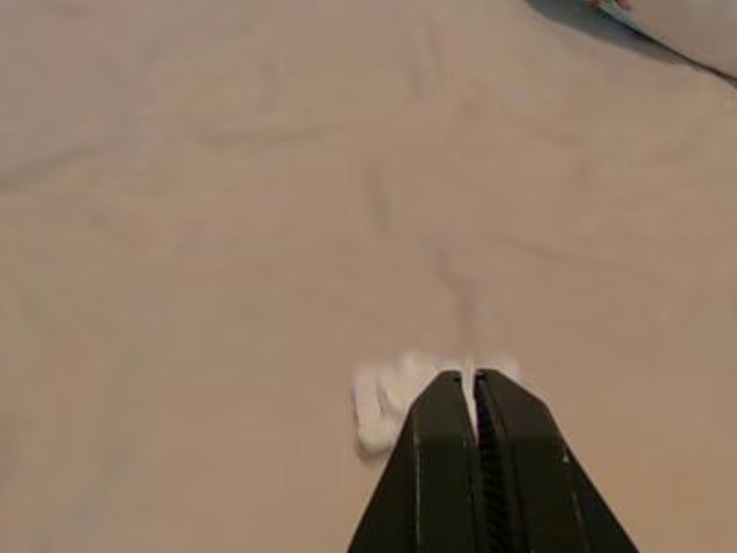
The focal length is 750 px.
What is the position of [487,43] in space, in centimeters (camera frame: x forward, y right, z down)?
(48.7, 7.7, -15.0)

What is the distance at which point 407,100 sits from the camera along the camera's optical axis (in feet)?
1.463

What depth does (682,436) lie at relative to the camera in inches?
11.16

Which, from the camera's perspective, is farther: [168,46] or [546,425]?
[168,46]

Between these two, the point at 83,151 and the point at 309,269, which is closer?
the point at 309,269

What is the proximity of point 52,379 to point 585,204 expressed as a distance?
26.2 centimetres

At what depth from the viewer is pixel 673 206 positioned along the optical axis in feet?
1.244

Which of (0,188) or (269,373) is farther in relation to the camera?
(0,188)

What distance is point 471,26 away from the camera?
501 mm

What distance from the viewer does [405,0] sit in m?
0.524

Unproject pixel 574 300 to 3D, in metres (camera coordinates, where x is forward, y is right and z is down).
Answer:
(0.334, 0.093, 0.011)

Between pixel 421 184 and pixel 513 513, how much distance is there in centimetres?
32.7

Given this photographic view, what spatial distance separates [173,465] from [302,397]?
0.055 m

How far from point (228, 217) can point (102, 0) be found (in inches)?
9.66

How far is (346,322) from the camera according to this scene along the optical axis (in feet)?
1.078

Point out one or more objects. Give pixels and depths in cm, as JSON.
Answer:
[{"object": "tissue", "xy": [386, 395], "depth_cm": 29.3}]

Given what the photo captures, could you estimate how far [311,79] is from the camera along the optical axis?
460mm

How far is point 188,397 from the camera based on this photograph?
0.303m
